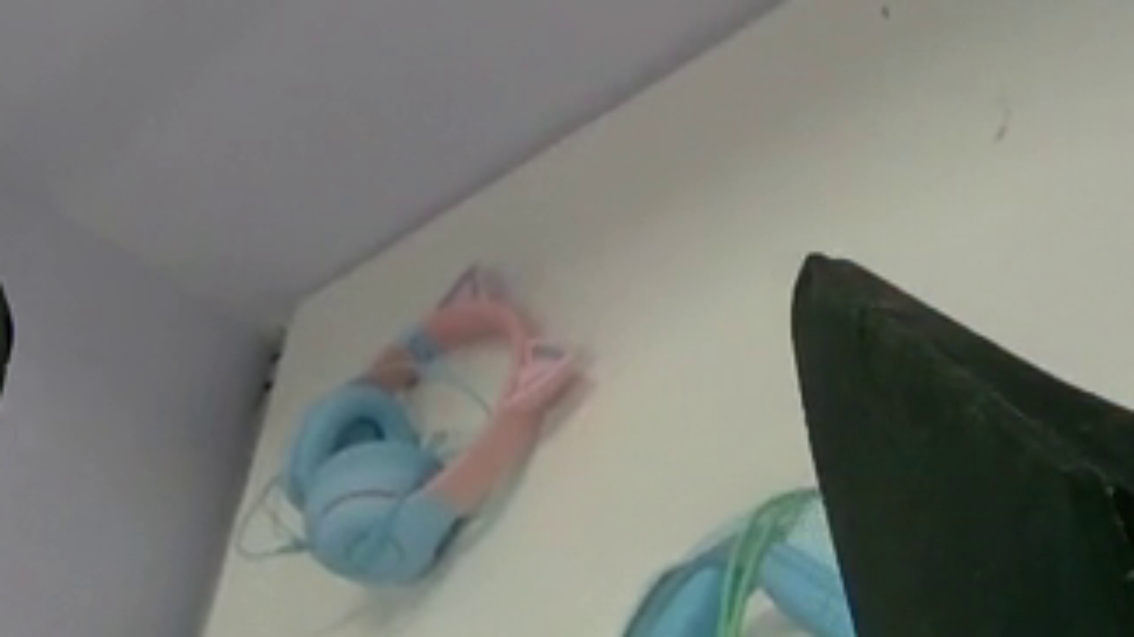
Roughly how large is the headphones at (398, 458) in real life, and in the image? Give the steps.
Physical size ≈ 18.5 cm
Edge pixels: (309, 552), (531, 320)
Size in the image = √((531 - 309)² + (552 - 320)²) = 321 px
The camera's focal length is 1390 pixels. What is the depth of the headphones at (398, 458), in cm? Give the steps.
Distance = focal length × physical size / size in the image = 1390 × 18.5 / 321 = 80.1 cm
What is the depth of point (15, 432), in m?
1.02
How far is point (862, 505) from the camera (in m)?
0.13
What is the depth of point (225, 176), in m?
1.07
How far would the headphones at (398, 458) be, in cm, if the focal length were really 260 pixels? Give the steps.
Distance = focal length × physical size / size in the image = 260 × 18.5 / 321 = 15.0 cm
